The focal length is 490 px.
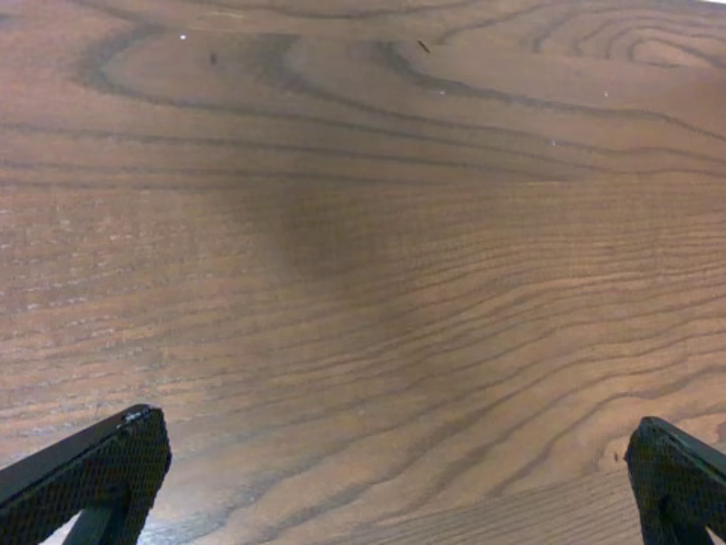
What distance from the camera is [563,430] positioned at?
0.298 m

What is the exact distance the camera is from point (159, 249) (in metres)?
0.261

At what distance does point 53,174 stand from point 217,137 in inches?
3.24

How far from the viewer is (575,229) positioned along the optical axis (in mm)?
326

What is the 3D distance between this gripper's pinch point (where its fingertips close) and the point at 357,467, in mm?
185

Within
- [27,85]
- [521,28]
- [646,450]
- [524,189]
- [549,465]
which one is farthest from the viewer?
[521,28]

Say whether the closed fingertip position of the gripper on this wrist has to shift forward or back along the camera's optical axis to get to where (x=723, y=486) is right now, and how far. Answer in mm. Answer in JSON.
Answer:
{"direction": "back", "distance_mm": 28}

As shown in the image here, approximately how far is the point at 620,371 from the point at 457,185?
0.541 feet

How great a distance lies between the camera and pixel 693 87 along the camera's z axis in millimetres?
378

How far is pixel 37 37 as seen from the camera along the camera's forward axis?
265 mm

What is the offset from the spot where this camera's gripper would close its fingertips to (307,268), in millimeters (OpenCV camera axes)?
(-36, -37, 183)

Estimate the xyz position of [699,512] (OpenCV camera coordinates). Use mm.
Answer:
(52, 37, 72)

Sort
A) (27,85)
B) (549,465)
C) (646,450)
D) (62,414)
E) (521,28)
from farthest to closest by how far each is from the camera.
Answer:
(521,28) > (549,465) > (27,85) > (62,414) > (646,450)

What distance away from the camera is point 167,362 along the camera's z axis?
0.253 m

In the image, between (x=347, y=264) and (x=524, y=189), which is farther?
(x=524, y=189)

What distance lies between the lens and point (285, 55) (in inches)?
11.68

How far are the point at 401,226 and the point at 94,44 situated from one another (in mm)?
195

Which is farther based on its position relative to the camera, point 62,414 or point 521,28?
point 521,28

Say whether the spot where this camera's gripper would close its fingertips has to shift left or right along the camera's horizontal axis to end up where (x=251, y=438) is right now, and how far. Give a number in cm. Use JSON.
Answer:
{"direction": "left", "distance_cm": 6.2}

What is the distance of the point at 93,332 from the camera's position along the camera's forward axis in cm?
24.8

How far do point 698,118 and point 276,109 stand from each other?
13.03 inches

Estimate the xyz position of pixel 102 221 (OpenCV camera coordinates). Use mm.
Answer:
(-132, -26, 257)

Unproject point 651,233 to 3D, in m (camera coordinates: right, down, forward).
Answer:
(0.209, -0.028, 0.341)

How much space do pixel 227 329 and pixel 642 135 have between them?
0.325 metres

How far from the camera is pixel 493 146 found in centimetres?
32.1

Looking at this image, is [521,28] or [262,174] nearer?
[262,174]

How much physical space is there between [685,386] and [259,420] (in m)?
0.287
